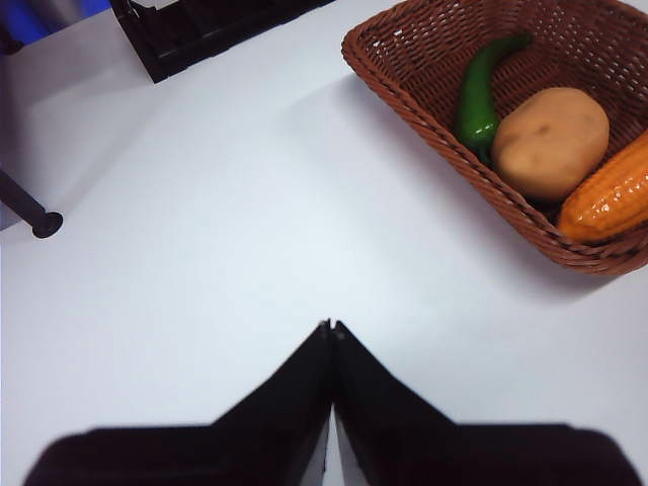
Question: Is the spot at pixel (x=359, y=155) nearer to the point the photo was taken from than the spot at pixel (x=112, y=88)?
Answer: Yes

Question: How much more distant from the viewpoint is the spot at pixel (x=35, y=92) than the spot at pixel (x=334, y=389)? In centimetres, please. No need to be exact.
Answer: Around 45 centimetres deeper.

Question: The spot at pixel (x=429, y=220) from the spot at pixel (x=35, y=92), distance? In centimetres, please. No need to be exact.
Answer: About 51 centimetres apart.

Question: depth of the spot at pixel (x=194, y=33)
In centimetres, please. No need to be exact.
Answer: About 53 centimetres from the camera.

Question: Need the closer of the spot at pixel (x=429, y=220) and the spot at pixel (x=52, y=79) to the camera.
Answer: The spot at pixel (x=429, y=220) is closer to the camera.

